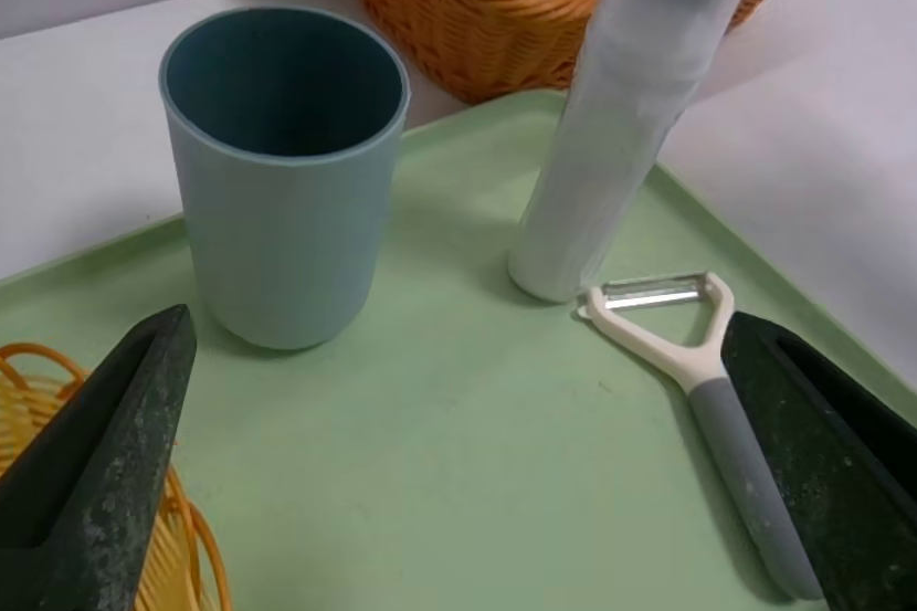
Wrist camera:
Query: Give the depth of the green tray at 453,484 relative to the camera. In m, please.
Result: Roughly 0.258 m
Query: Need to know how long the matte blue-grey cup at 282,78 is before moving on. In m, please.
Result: Roughly 0.114 m
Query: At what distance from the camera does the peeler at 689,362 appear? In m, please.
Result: Roughly 0.288 m
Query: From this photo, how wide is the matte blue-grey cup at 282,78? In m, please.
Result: Roughly 0.065 m
